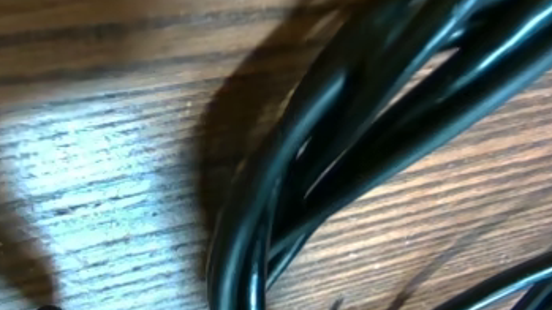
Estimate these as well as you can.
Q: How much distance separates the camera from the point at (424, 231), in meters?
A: Approximately 0.125 m.
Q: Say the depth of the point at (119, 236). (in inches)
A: Approximately 3.5 in.
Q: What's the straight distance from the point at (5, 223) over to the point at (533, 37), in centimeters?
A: Approximately 8.7 cm.
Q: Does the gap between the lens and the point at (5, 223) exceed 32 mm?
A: Yes.
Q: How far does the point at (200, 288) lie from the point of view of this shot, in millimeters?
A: Approximately 107 mm.
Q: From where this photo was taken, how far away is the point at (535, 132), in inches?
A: Approximately 4.6 in.
